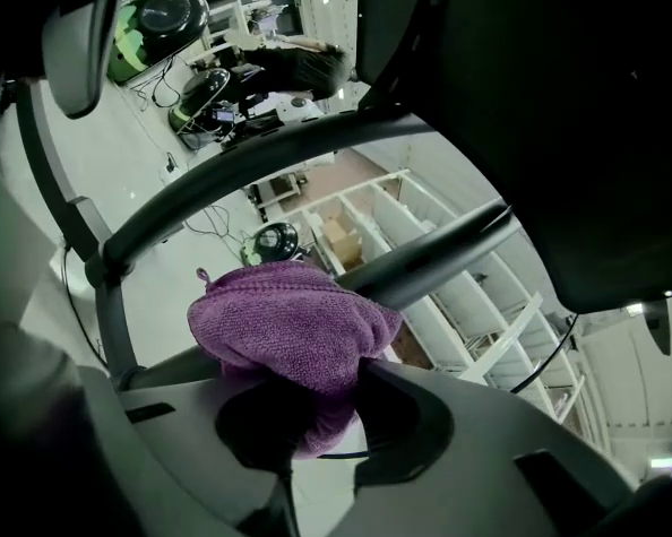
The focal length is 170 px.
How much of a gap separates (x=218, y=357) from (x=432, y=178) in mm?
3486

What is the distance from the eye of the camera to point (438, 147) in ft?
7.069

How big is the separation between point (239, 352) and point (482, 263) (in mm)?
1942

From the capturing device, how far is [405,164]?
2967mm

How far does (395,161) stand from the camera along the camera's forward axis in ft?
10.367

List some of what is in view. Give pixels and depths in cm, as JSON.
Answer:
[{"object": "cloth", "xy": [293, 327], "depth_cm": 7.5}]

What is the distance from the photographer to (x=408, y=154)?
2750 millimetres

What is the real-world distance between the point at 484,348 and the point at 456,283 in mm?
752

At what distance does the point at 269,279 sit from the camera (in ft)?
0.292

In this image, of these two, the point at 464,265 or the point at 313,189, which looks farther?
the point at 313,189

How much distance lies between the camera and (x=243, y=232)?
1377mm

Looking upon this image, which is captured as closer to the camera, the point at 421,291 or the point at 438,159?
the point at 421,291

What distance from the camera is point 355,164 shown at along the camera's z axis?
10.820ft

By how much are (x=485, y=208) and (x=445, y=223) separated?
1849 mm

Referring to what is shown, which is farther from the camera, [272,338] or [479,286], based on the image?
[479,286]

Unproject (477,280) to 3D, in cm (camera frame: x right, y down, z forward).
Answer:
(119.0, 9.8, 118.6)

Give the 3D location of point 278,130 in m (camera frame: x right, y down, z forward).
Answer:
(-0.065, -0.156, 0.160)

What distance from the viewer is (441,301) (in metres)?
1.624
